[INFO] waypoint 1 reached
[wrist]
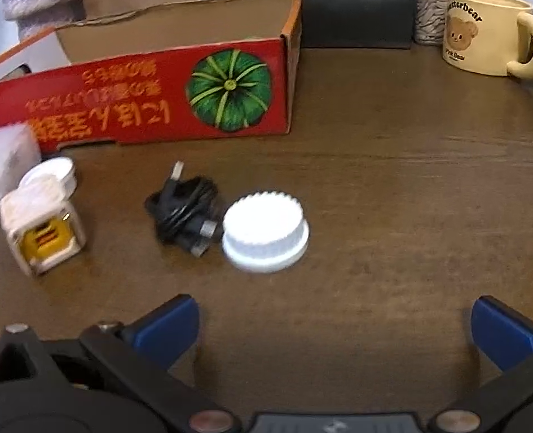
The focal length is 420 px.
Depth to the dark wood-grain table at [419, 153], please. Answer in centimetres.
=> 25.5cm
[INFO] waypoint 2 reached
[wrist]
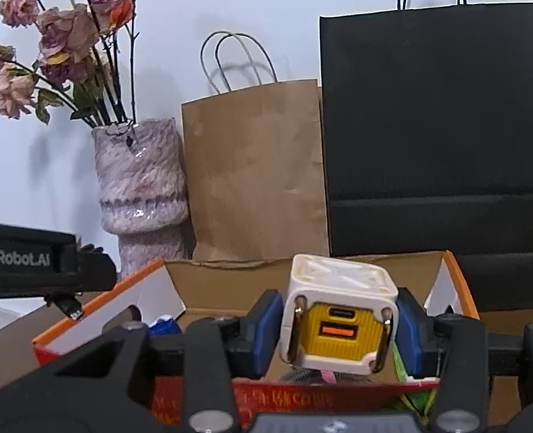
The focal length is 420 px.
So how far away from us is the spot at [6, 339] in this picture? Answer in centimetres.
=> 45.3cm
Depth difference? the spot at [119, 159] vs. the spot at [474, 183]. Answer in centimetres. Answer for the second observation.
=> 14.6cm
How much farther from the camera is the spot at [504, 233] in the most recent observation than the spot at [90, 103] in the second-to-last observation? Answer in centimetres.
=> 9.4cm
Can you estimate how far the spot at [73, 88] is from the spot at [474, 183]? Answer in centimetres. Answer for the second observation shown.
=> 54.2cm
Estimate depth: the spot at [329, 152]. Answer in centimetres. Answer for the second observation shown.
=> 43.3cm
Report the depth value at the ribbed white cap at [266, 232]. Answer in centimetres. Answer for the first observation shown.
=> 18.7cm
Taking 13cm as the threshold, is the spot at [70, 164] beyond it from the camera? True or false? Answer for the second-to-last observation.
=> true
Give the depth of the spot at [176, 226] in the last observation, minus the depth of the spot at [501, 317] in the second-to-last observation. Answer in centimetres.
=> 49.1cm
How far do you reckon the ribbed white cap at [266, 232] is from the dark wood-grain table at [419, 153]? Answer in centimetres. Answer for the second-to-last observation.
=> 12.9cm
